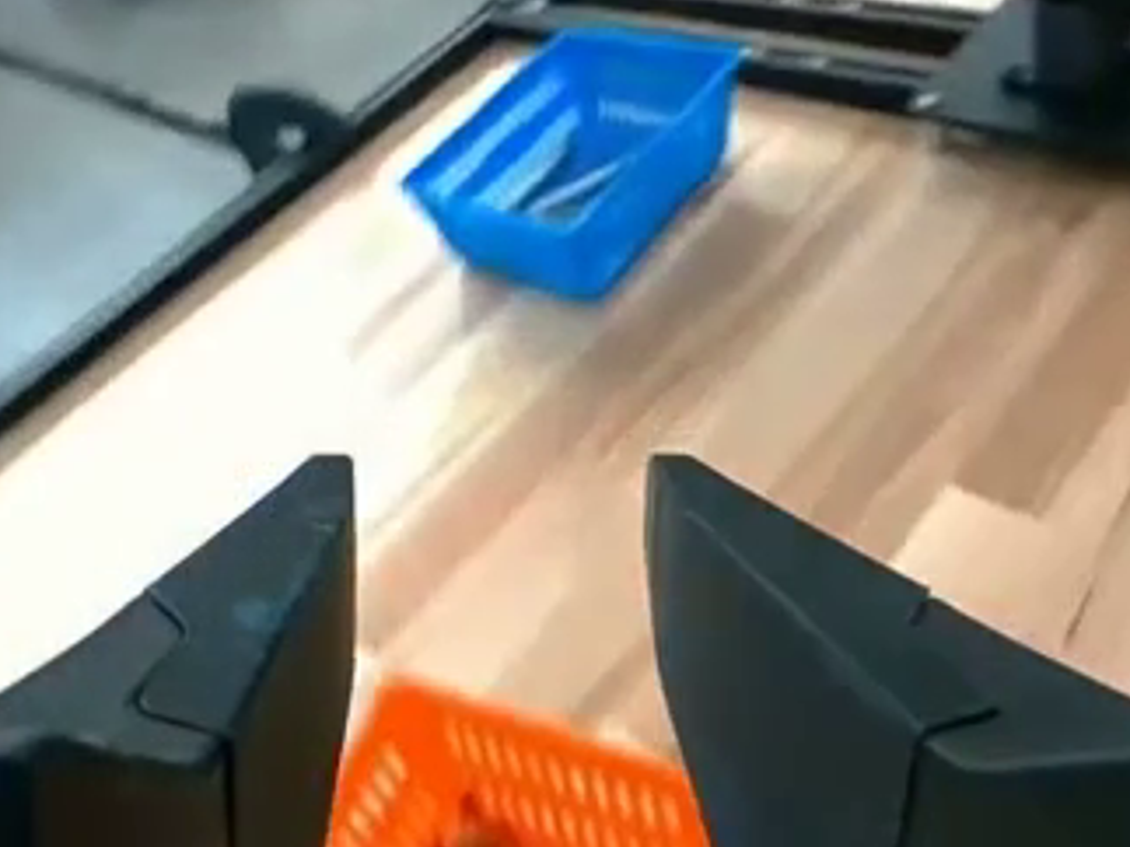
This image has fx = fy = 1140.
If the robot picked up the orange basket located at (592, 803) and carried it to the blue basket located at (561, 173), would that object end up farther from the camera or closer to it than where it started?
Answer:
Farther.
quick one: in the image, would the blue basket located at (561, 173) go down or up to get to the orange basket located at (592, 803)?
Answer:
Down.
Robot gripper fingers open to 8 centimetres: is the blue basket located at (561, 173) too wide to fit between them?
Answer:
Yes.
